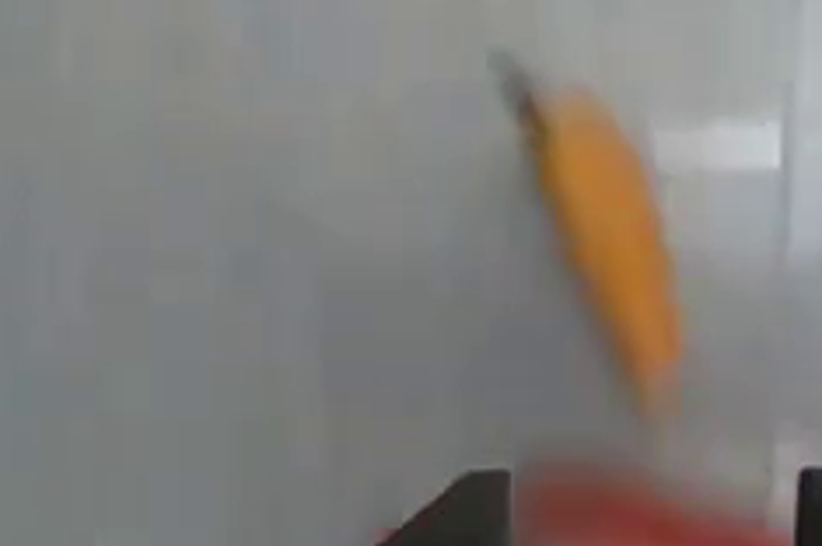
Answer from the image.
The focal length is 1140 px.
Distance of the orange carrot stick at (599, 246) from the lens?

The orange carrot stick at (599, 246) sits about 19.7 centimetres away.

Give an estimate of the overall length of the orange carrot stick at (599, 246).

It's 5.5 centimetres long.

